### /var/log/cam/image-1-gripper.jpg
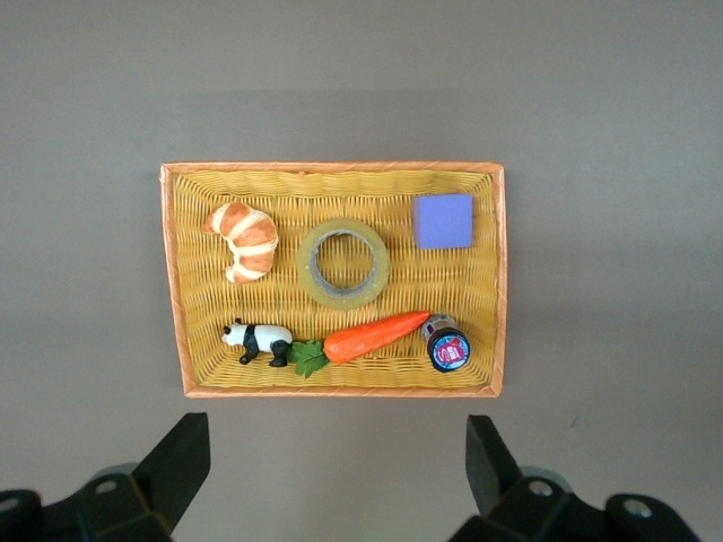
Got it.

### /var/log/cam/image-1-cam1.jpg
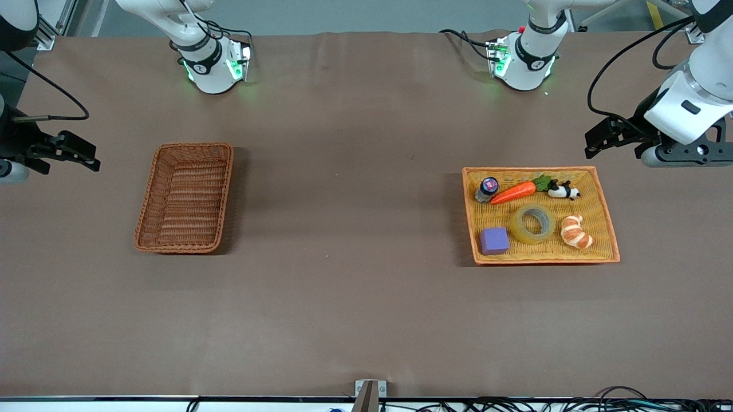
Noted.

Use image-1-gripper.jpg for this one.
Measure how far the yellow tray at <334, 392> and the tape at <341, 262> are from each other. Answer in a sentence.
A string stretched from the yellow tray at <334, 392> to the tape at <341, 262> would measure 0.165 metres.
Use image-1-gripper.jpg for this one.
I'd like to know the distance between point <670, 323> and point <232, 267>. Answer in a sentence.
A straight line from point <670, 323> to point <232, 267> would be 0.590 metres long.
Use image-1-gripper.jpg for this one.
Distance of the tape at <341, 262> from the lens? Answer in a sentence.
The camera is separated from the tape at <341, 262> by 0.576 metres.
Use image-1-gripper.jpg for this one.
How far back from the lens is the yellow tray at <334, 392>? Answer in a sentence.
The yellow tray at <334, 392> has a depth from the camera of 0.537 metres.
